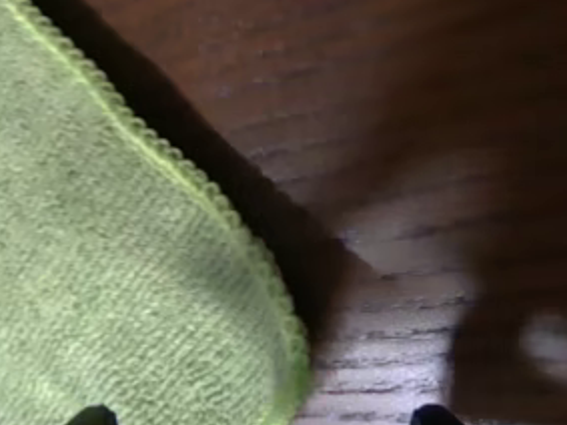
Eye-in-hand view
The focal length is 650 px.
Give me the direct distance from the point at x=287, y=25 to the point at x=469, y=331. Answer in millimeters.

52 mm.

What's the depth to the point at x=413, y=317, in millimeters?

100 mm.

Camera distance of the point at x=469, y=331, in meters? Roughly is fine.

0.10 m.

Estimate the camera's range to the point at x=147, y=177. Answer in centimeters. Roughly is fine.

11 cm.

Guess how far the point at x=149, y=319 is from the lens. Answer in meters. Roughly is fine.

0.12 m.

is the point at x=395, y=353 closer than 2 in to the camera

Nope.

